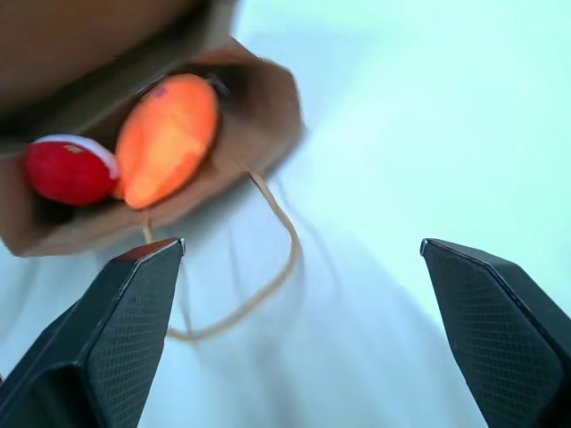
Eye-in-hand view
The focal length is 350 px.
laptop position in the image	Laptop not visible
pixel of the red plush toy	(70, 169)
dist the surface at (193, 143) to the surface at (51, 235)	11.3 centimetres
